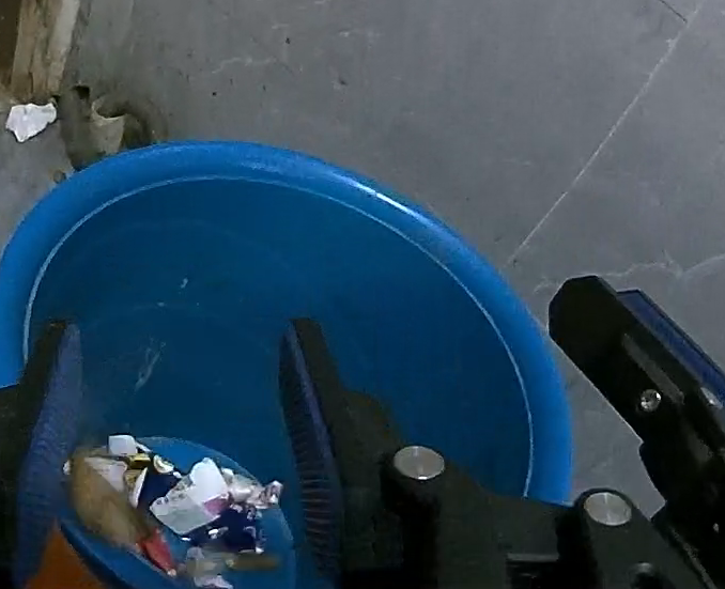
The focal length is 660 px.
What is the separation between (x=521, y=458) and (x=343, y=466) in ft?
0.810

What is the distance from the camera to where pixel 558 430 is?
12.11 inches

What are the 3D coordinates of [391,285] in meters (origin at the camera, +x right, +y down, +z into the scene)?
(0.017, -0.005, 0.387)

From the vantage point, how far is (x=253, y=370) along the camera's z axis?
1.466 ft

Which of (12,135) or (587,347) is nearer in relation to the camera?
(587,347)

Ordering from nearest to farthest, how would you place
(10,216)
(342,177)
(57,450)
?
(57,450)
(342,177)
(10,216)

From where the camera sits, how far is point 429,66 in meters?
0.593

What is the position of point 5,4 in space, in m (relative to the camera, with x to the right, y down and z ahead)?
(-0.486, -0.400, 0.747)

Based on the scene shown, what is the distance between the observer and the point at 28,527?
6.8cm

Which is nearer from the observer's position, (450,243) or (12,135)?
(450,243)

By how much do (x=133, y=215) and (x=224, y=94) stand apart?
49.7 centimetres

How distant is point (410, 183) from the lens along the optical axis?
0.658 meters

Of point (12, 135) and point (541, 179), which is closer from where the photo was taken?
point (541, 179)

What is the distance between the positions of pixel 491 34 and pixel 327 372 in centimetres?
51.2

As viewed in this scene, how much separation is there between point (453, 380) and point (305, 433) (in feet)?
0.916

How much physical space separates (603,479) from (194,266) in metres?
0.485

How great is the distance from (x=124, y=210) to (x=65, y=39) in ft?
2.067

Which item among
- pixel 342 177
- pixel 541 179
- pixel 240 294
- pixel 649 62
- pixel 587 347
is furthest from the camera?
pixel 541 179

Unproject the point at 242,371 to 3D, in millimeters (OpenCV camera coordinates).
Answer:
(-81, 54, 448)

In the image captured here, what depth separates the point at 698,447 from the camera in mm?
110

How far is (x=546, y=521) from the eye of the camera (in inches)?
3.22

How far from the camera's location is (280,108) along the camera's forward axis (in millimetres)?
722

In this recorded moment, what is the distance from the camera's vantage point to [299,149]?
727mm
